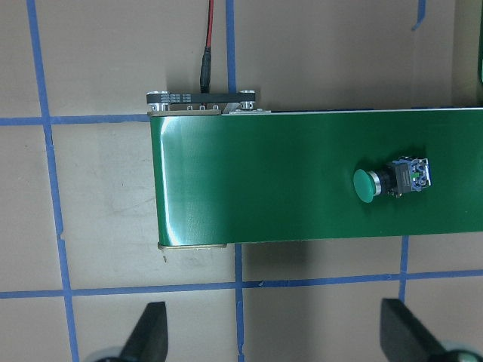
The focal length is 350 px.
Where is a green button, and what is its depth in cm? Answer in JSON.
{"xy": [364, 185], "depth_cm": 39.2}
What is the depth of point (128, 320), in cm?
50.2
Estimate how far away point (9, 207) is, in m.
0.462
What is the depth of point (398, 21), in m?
0.445
